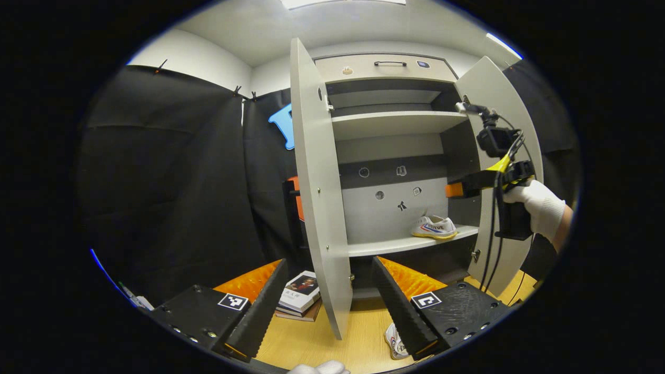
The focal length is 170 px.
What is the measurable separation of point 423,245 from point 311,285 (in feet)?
1.56

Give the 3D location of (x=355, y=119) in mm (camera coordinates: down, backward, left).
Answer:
(-215, -439, -64)

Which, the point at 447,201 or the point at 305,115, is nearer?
the point at 305,115

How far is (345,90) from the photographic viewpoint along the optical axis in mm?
500

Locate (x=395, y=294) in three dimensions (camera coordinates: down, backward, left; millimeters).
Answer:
(79, -83, -41)

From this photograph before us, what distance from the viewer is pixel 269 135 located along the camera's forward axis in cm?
94.5

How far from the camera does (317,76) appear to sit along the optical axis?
34.0 cm

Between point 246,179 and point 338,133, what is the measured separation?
0.69 metres

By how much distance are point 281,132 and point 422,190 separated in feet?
2.78

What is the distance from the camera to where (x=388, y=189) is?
665 millimetres

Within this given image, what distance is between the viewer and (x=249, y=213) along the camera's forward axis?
909 millimetres

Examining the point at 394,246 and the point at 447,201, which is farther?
the point at 447,201

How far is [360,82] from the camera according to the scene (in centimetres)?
44.7

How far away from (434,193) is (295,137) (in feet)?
2.20

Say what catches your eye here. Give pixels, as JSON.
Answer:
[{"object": "wooden floor", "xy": [313, 344]}]

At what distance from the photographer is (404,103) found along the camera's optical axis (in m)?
0.63

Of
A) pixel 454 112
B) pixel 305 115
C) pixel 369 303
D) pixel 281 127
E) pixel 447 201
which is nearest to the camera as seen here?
pixel 305 115

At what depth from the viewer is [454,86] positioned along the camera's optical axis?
372 mm
